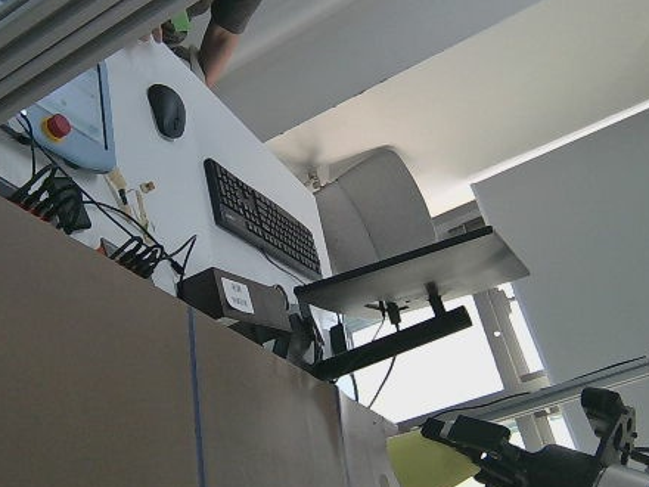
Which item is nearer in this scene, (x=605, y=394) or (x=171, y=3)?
(x=171, y=3)

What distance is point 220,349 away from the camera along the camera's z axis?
86.9cm

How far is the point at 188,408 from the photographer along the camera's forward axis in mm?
748

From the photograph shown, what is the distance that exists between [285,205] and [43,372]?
1.09 m

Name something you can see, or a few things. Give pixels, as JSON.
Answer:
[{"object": "window", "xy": [488, 382]}]

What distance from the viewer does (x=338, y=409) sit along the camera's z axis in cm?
114.2

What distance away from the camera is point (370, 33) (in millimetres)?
2350

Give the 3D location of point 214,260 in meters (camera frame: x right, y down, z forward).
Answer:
(-0.191, 0.030, 1.181)

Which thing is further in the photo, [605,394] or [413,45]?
[413,45]

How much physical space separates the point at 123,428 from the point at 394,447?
309 millimetres

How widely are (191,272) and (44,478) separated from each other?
57.9 centimetres

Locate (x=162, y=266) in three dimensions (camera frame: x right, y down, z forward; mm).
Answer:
(-244, 35, 1021)

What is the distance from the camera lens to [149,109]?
3.869 feet

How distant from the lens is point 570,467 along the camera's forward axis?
68.3 cm

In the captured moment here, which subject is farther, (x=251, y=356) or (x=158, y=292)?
(x=251, y=356)

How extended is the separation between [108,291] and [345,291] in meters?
0.49

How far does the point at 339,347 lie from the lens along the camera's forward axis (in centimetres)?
151.3

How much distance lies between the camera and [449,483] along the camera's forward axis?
75.6 centimetres
